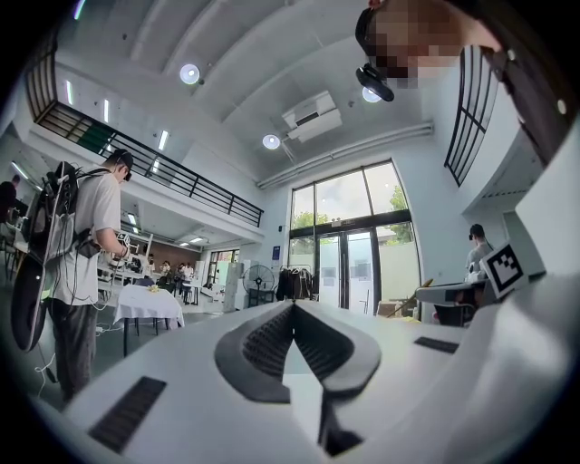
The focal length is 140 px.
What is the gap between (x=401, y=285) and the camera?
247.2 cm

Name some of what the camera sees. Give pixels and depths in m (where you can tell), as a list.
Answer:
- cloth-covered table [145,305]
- backpack [67,230]
- standing fan [258,278]: 3.275 m

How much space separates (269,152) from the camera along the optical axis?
17.159 ft

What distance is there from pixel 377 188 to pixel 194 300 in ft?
24.753

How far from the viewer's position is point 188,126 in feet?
10.497

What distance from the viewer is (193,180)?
130.19 inches

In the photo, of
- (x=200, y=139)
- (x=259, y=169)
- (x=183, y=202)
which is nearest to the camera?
(x=183, y=202)

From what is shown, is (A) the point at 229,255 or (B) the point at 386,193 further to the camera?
(A) the point at 229,255

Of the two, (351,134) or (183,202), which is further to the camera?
(351,134)

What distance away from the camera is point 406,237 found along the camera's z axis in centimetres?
269.7

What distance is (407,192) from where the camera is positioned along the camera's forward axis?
2717mm

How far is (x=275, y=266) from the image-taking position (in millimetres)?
4294

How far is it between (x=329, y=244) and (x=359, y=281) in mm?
1304

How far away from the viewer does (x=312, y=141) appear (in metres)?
4.466

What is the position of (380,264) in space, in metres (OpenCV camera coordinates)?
(2.173, 0.779, 2.902)

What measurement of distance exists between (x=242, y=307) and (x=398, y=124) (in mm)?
7747

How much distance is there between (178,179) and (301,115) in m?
3.659

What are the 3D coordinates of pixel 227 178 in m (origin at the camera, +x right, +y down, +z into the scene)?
(-2.228, -1.907, 4.470)
